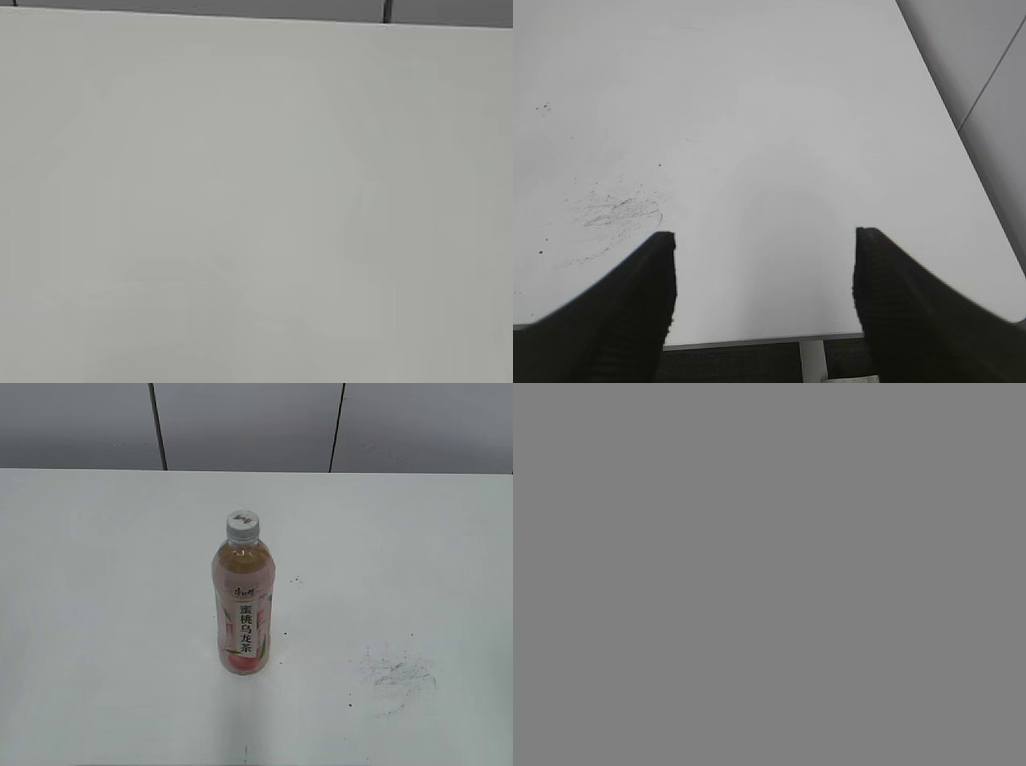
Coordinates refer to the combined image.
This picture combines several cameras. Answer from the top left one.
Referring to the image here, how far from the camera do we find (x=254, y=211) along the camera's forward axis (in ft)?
1.450

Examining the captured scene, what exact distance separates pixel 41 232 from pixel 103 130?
9.9 centimetres

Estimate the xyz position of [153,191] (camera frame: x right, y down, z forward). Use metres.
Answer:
(-0.060, 0.000, 0.454)

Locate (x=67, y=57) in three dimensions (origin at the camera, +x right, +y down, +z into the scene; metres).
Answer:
(-0.134, -0.095, 0.566)

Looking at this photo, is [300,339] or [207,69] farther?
[207,69]

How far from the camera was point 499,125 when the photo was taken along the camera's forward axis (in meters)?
0.518

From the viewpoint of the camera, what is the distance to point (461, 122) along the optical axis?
1.706 feet

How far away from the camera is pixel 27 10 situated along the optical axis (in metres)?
0.617

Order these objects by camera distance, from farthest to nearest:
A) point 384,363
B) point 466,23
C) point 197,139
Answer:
point 466,23 > point 197,139 > point 384,363

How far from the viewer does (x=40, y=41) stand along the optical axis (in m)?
0.580

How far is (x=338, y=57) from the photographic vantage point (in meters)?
0.581

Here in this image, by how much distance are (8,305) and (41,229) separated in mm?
56

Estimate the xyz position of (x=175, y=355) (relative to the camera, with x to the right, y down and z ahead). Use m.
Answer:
(-0.038, 0.077, 0.361)

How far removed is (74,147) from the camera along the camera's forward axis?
48.3 centimetres

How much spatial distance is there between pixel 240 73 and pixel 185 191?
0.136 m

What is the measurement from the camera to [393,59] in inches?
22.91

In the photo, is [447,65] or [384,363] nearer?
[384,363]

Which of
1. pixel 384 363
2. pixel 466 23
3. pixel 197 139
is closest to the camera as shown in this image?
pixel 384 363

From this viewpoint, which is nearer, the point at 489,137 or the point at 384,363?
the point at 384,363

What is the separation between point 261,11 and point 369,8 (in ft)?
0.316

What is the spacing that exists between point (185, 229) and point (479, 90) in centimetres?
25.1

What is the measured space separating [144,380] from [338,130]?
22.8cm

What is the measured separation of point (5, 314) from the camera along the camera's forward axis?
1.239 ft
